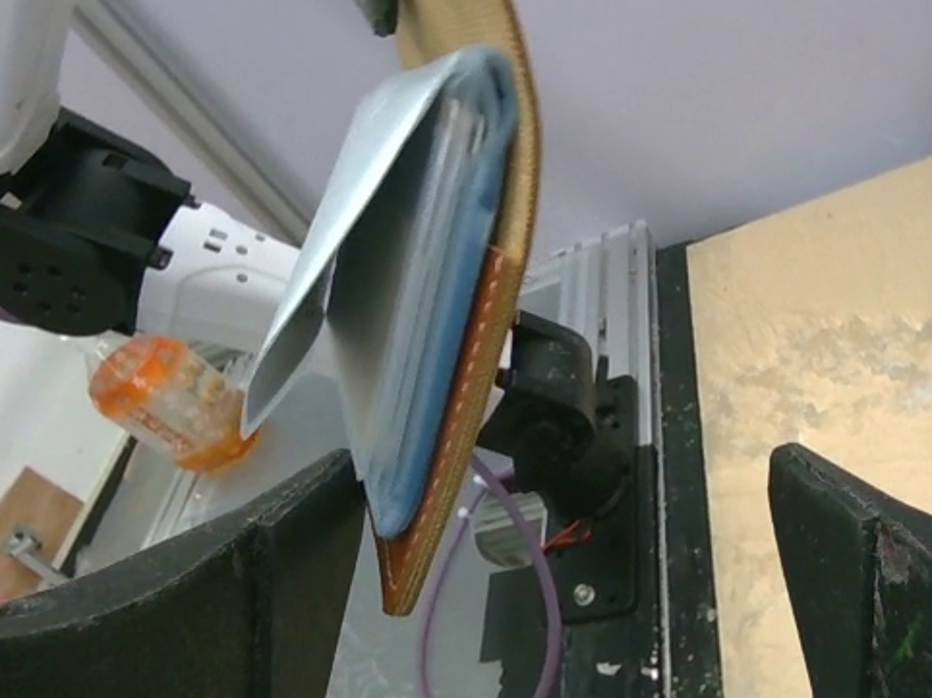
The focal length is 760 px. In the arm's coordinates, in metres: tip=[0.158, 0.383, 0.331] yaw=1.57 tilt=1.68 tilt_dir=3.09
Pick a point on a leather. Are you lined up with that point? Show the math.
Leather: pixel (455, 4)
Where the gripper would land, going straight down: (563, 458)
Error right in the picture ~ 0.022 m, ignoring height (the point only appears left of the landing spot because of the viewpoint)
Error up in the picture ~ 0.021 m
Picture right, in the arm's axes = (cos(yaw), sin(yaw)) = (cos(1.57), sin(1.57)) = (0.001, 1.000)
Picture up, in the arm's axes = (-sin(yaw), cos(yaw)) = (-1.000, 0.001)
Move = error right * picture right + error up * picture up = 0.022 * (0.001, 1.000) + 0.021 * (-1.000, 0.001) = (-0.021, 0.022) m
New position = tip + move = (0.158, 0.383) + (-0.021, 0.022) = (0.137, 0.405) m
Distance to move = sqrt((-0.021)**2 + 0.022**2) = 0.030 m
Lined up (within 0.02 m)? 0.030 >= 0.02, so no
